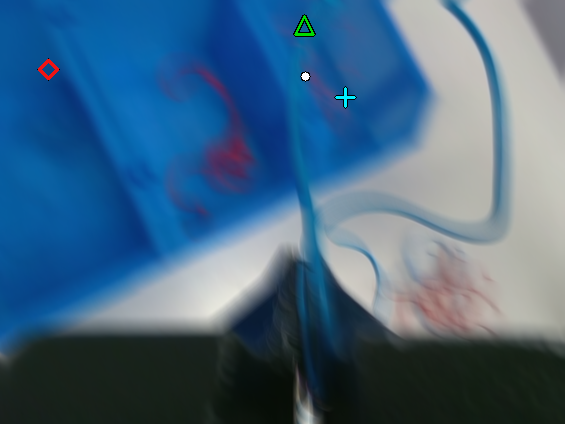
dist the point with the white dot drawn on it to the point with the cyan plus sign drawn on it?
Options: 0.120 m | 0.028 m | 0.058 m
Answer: 0.058 m
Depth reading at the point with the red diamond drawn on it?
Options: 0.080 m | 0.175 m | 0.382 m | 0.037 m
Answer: 0.382 m
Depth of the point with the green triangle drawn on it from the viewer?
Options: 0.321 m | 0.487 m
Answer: 0.487 m
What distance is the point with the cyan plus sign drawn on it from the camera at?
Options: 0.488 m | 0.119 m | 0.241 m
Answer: 0.488 m
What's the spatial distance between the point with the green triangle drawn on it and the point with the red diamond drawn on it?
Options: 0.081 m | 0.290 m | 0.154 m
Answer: 0.290 m
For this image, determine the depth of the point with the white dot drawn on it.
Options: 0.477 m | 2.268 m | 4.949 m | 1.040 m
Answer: 0.477 m
